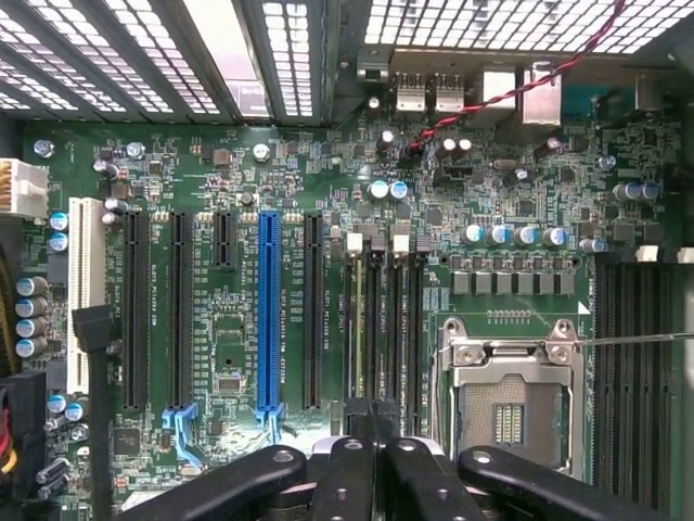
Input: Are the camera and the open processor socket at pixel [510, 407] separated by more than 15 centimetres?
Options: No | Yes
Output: Yes
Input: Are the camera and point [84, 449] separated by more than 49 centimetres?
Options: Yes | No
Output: No
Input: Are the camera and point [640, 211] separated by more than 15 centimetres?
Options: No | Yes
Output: Yes
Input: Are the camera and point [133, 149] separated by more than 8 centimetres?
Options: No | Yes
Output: Yes
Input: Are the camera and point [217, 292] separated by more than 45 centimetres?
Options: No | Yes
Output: No
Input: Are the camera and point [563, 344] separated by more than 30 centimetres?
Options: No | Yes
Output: No
